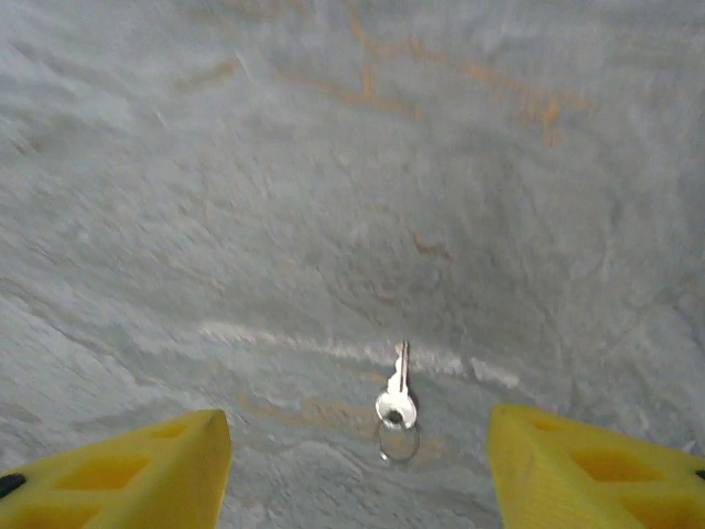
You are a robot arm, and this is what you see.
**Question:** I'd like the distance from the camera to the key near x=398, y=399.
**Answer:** 5.6 inches

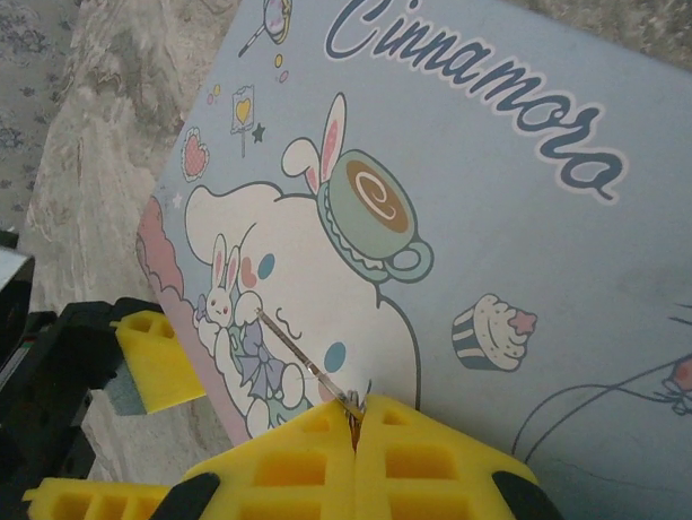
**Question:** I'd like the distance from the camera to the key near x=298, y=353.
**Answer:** 4.6 inches

